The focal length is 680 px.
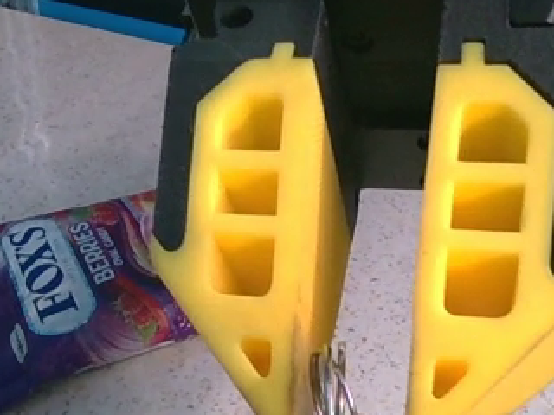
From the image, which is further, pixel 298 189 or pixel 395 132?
pixel 395 132

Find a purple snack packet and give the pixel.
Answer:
[75,296]

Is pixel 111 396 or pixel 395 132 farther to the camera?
pixel 111 396

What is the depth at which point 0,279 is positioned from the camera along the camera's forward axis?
38.2cm

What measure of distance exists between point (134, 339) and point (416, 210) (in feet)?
0.79

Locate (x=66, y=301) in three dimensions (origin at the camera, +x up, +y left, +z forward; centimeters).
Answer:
(-5.0, 11.0, 36.1)

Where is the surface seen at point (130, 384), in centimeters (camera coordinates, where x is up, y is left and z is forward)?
(-9.1, 7.4, 34.9)

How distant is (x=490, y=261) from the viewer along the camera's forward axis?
98mm

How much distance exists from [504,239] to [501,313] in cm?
1.3

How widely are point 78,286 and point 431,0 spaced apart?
291 mm

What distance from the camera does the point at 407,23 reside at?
5.01 inches

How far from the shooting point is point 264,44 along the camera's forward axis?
117 millimetres

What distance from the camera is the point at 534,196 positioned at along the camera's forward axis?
0.318 feet

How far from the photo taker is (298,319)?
103mm

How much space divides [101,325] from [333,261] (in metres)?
0.25

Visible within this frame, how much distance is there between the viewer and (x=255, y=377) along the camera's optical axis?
0.10 metres

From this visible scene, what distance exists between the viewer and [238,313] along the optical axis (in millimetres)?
105

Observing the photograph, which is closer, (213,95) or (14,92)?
(213,95)
